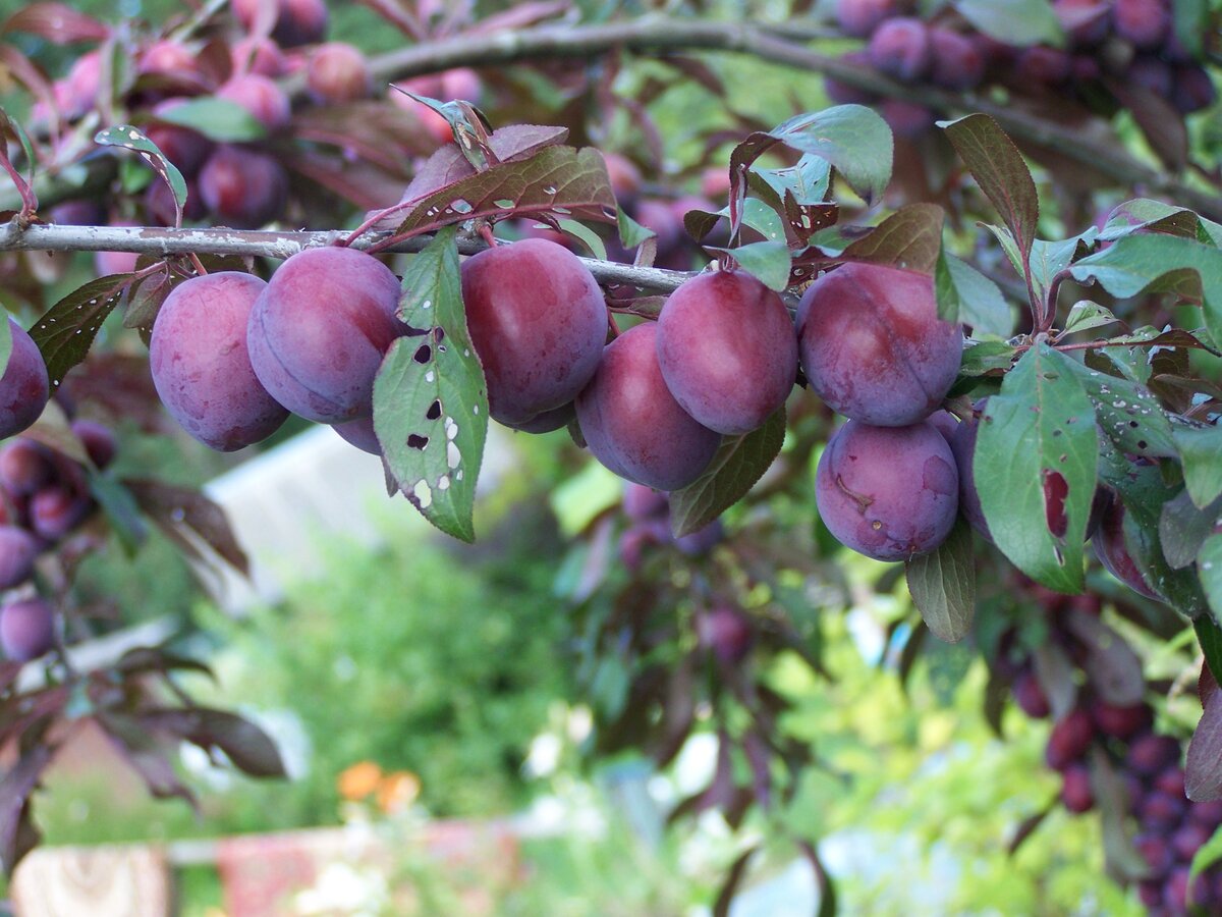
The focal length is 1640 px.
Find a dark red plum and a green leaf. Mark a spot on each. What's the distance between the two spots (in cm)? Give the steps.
Dark red plum: pixel (533, 326), depth ≈ 33.0 cm
Green leaf: pixel (433, 396), depth ≈ 32.3 cm
Gap in the image plane ≈ 2.4 cm
Depth gap = 33.0 − 32.3 = 0.7 cm
Straight-line distance = √(gap in the image plane² + depth gap²) = √(2.4² + 0.7²) = 2.5 cm
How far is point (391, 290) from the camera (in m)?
0.338
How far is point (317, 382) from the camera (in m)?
0.329
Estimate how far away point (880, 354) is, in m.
0.318
